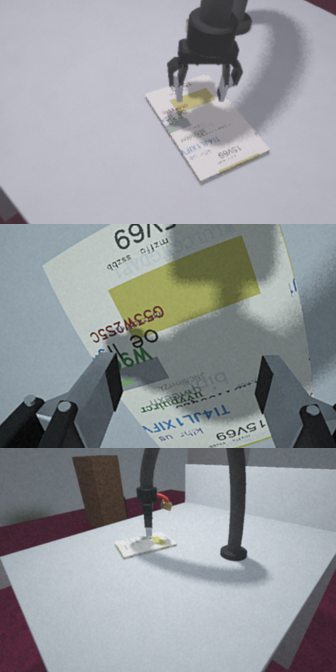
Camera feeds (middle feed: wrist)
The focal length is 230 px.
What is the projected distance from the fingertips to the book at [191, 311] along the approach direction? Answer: 3.9 cm
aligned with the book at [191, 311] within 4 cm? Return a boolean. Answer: True
